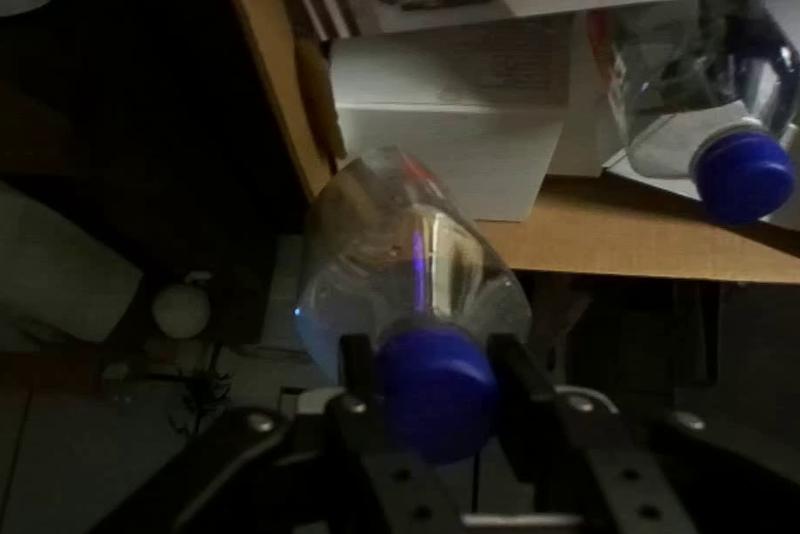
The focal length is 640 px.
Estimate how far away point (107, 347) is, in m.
3.30
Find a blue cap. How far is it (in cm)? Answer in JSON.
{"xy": [436, 373], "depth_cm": 14.9}
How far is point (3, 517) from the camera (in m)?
3.46
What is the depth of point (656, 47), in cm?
28.7
